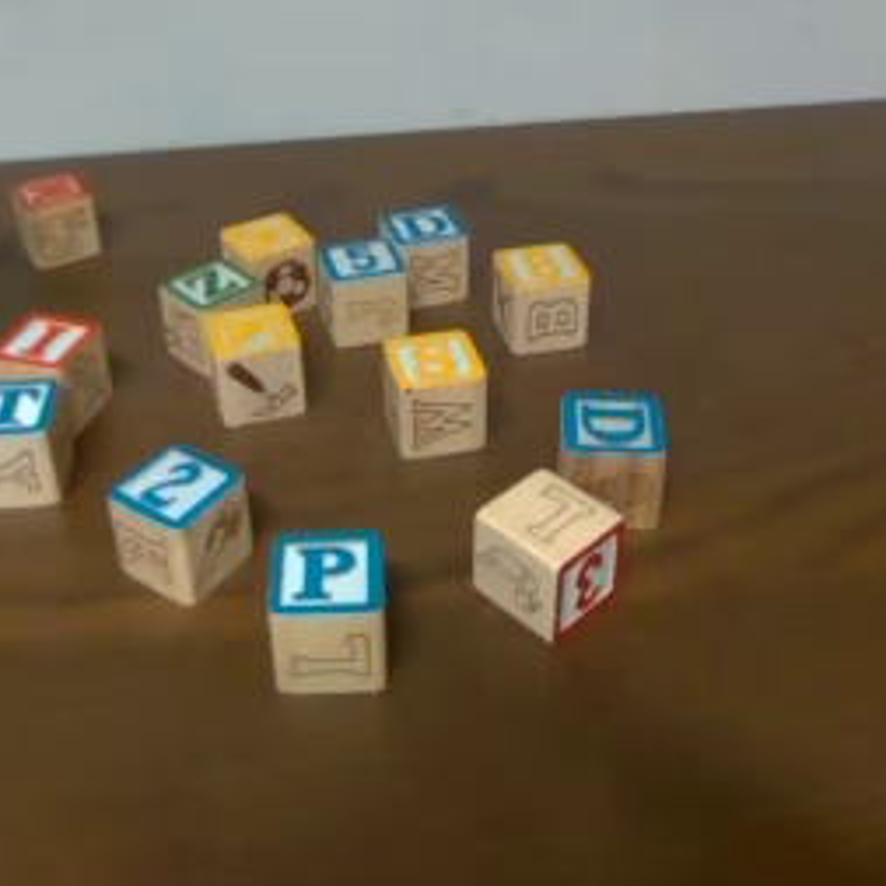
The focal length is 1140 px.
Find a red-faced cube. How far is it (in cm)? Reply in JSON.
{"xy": [54, 348], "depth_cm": 39.7}
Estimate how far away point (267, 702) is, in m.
0.30
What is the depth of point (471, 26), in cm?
60.3
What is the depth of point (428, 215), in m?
0.47
